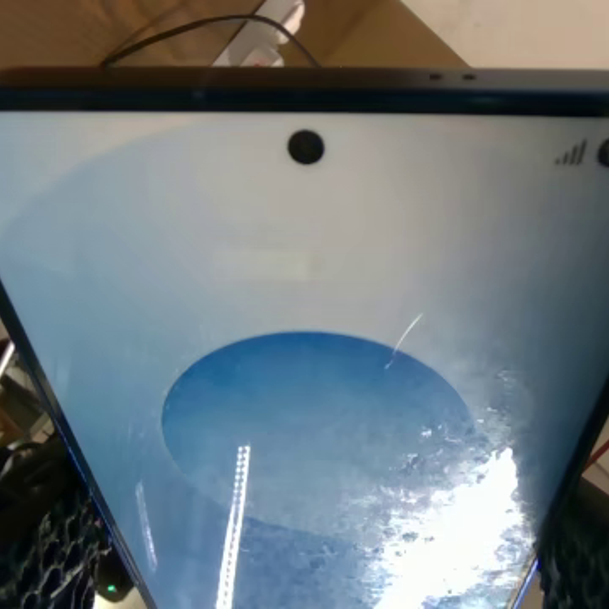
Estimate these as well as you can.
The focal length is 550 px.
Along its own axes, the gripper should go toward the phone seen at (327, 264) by 0.0 inches to the right and 2.0 inches up.
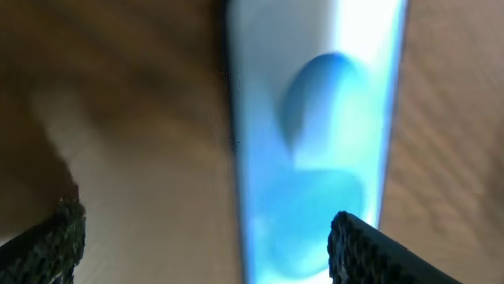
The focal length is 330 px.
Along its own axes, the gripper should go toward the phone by 1.5 inches to the right and 2.1 inches up.
